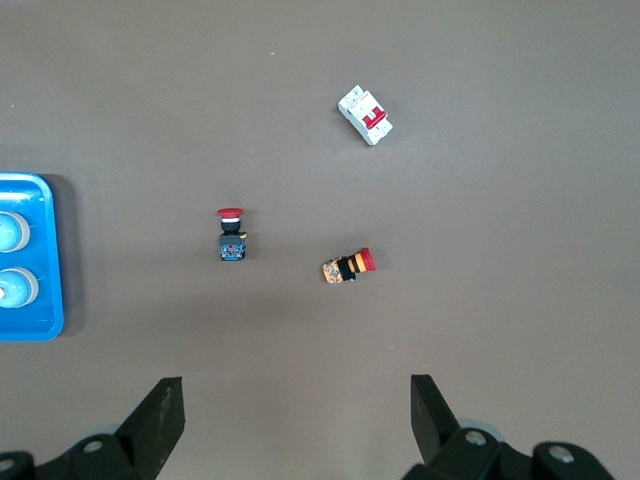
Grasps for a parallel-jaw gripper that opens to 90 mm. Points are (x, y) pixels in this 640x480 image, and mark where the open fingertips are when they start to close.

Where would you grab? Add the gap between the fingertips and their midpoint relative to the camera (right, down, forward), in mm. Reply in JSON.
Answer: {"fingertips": [[341, 249], [354, 282]], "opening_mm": 57, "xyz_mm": [41, 38, 608]}

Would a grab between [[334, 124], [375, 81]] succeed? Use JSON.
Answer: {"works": true}

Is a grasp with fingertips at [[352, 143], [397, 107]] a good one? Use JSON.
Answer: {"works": true}

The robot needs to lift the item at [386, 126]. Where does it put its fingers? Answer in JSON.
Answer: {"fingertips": [[350, 129], [380, 101]]}

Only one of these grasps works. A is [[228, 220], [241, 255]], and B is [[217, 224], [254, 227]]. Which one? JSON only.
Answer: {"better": "B", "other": "too_narrow"}

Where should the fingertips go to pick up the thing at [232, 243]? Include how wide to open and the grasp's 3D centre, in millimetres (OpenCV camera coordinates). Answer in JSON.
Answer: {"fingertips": [[216, 234], [253, 233]], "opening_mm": 57, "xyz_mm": [-136, -12, 602]}

